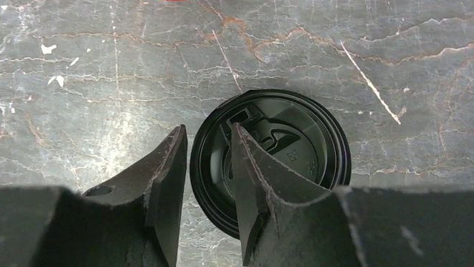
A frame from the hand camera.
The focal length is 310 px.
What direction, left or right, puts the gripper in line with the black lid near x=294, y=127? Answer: Right
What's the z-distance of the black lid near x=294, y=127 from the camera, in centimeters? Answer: Around 18.7 cm
